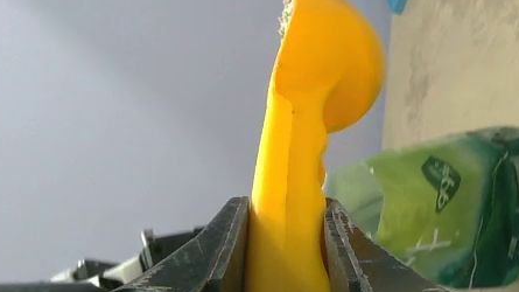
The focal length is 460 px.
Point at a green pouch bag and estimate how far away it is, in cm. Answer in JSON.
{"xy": [477, 208], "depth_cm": 31.1}
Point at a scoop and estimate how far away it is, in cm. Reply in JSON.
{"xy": [327, 74], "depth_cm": 17.1}
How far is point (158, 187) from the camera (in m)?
0.835
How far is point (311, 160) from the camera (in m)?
0.141
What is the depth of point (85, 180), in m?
0.815
